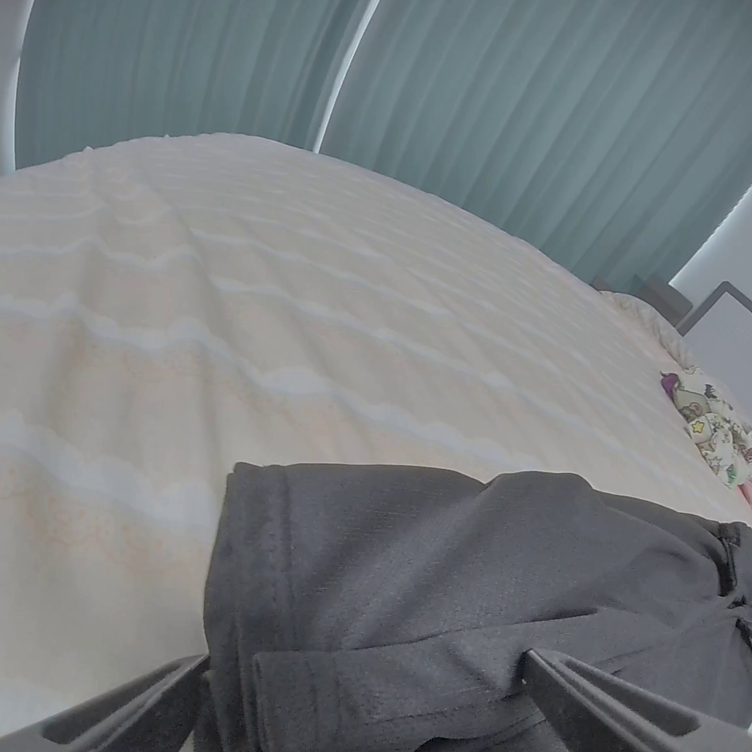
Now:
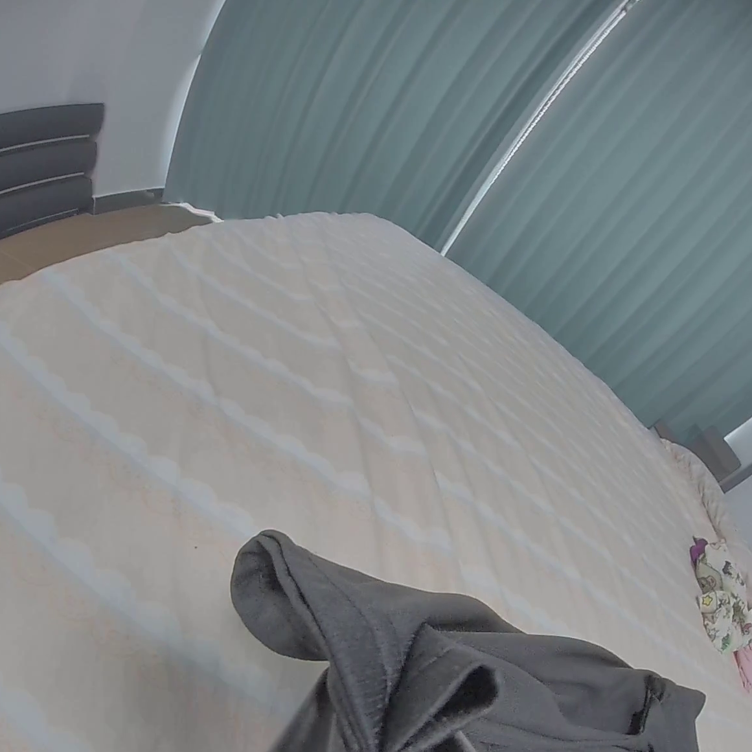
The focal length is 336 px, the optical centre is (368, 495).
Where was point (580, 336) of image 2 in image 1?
[488, 203]
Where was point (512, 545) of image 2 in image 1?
[370, 345]
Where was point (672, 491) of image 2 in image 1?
[625, 330]
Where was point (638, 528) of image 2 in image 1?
[591, 351]
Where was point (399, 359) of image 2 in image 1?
[201, 206]
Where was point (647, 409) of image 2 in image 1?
[581, 267]
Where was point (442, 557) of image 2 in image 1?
[209, 364]
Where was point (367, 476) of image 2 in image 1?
[95, 300]
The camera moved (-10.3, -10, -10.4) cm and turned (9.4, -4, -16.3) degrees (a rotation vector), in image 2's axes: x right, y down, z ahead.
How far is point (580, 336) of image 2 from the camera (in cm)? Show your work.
Match in image 1: (488, 203)
Lens distortion: too large to triangulate
Estimated depth ≈ 132.3 cm
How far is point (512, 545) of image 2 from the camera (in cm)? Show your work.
Match in image 1: (370, 345)
Lens distortion: too large to triangulate
Estimated depth ≈ 30.7 cm
